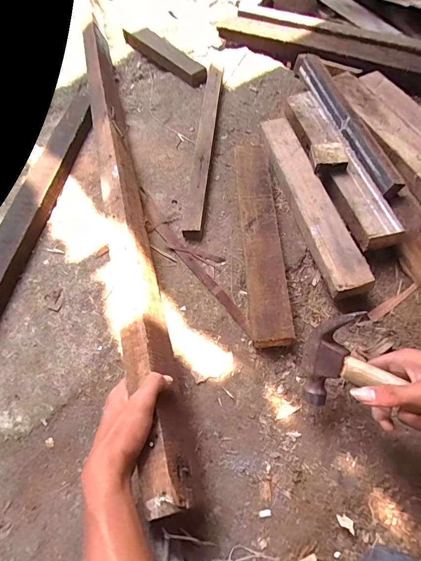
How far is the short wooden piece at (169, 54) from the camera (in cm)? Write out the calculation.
Opposite edges: (123, 29), (201, 84)
Actual size ~ 24.8 cm
Size in the image = sqrt((201 - 123)**2 + (84 - 29)**2) = 95 px
Focal length ~ 350 px
Depth = focal length * actual size / size in the image = 350 * 24.8 / 95 = 91.4 cm
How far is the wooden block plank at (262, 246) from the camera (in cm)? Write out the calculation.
Opposite edges: (244, 145), (274, 347)
Actual size ~ 34.6 cm
Size in the image = sqrt((274 - 244)**2 + (347 - 145)**2) = 204 px
Depth = focal length * actual size / size in the image = 350 * 34.6 / 204 = 59.4 cm
